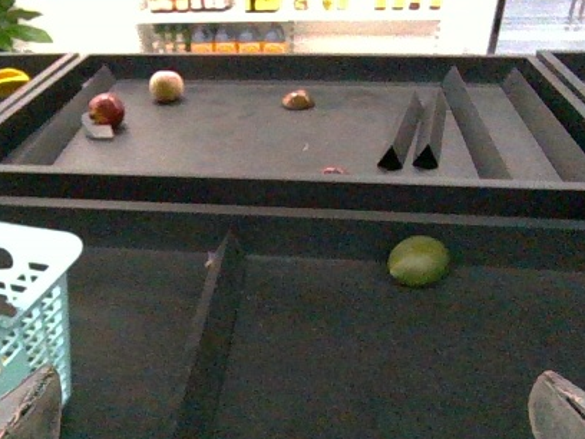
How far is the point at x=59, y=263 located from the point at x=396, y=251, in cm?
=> 48.1 cm
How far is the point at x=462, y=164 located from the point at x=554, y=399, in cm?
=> 114.7 cm
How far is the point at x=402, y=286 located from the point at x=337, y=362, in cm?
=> 18.4 cm
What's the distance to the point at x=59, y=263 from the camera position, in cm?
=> 51.6 cm
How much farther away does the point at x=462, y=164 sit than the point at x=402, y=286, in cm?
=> 38.5 cm
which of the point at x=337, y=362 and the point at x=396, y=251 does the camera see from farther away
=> the point at x=396, y=251
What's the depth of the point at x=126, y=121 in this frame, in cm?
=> 134.4 cm
